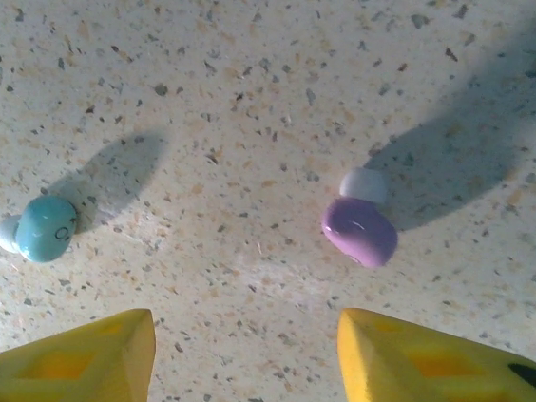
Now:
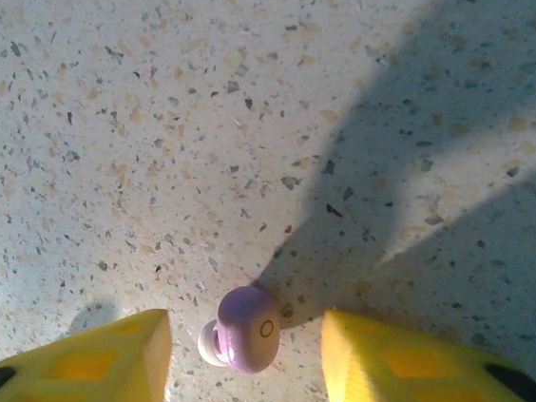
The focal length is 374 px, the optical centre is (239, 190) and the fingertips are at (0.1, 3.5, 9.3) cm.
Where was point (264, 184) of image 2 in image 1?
[393, 19]
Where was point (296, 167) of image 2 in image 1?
[431, 6]
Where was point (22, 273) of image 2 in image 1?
[23, 91]
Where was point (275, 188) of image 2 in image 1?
[402, 24]
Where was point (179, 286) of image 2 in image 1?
[260, 119]
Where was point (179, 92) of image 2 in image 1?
out of view
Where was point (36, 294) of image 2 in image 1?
[41, 120]
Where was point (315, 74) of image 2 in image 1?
out of view
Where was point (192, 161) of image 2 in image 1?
out of view
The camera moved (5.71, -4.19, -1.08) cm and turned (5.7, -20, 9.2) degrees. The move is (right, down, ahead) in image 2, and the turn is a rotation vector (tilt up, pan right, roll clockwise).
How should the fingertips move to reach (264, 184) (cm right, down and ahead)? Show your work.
Same point in image 1: (393, 19)
Lens distortion: small
With the camera's turn undone = (393, 19) rotated by (-5.7, 20, -9.2) degrees = (530, -7)
Parallax in x = 530 - 264 = 266 px
Pixels from centre = 530 - 239 = 291 px
Depth = (focal length * move right - pixels from centre * move ahead) / parallax = (374 * 5.71 - 291 * (-1.08)) / 266 = (2135.54 - (-314.28)) / 266 = 2449.82 / 266 = 9.2 cm
Right of the camera = (x - centre x) * depth / focal length = (264 - 239) * 9.2 / 374 = 0.6 cm
Down from the camera = (y - centre y) * depth / focal length = (184 - 190) * 9.2 / 374 = -0.1 cm
Offset = (right, down, depth) - fingertips = (0.6, -0.1, 9.2) - (0.1, 3.5, 9.3) = (0.5, -3.6, -0.1) cm
Would closing now pinch that exact spot? no
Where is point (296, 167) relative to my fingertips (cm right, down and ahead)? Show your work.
Same point in image 1: (431, 6)
Lens distortion: small
With the camera's turn undone = (431, 6) rotated by (-5.7, 20, -9.2) degrees = (581, -38)
Parallax in x = 581 - 296 = 285 px
Pixels from centre = 581 - 239 = 342 px
Depth = (focal length * move right - pixels from centre * move ahead) / parallax = (374 * 5.71 - 342 * (-1.08)) / 285 = (2135.54 - (-369.36)) / 285 = 2504.9 / 285 = 8.8 cm
Right of the camera = (x - centre x) * depth / focal length = (296 - 239) * 8.8 / 374 = 1.3 cm
Down from the camera = (y - centre y) * depth / focal length = (167 - 190) * 8.8 / 374 = -0.5 cm
Offset = (right, down, depth) - fingertips = (1.3, -0.5, 8.8) - (0.1, 3.5, 9.3) = (1.2, -4.0, -0.5) cm
Would closing now pinch that exact spot? no
